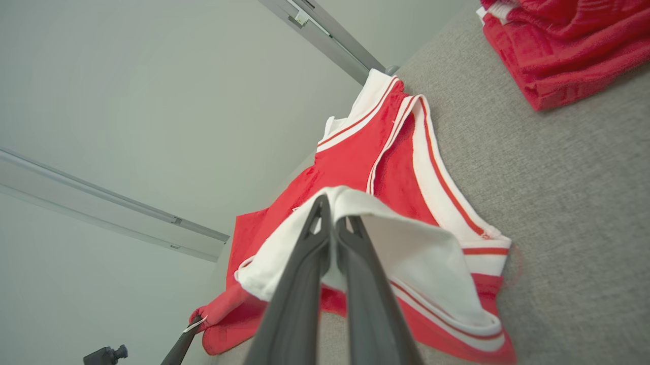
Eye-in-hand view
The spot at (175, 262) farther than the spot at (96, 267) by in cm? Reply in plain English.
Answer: by 18.3 cm
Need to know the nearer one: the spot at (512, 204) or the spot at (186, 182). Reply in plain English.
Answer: It's the spot at (512, 204).
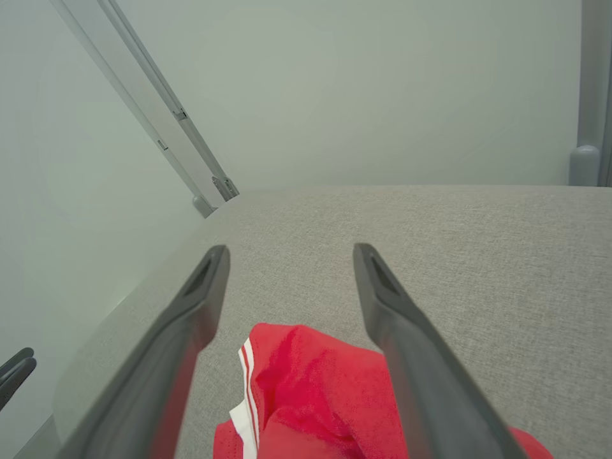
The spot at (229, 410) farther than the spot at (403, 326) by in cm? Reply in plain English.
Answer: by 19.2 cm
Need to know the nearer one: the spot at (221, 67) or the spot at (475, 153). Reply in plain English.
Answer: It's the spot at (475, 153).
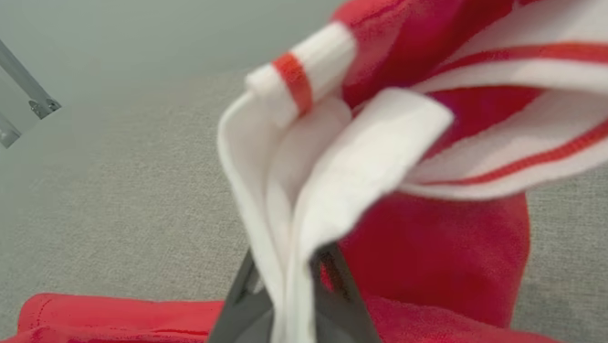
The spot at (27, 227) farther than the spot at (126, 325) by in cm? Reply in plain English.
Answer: by 17.9 cm
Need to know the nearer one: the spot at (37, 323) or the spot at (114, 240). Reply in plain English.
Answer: It's the spot at (37, 323).
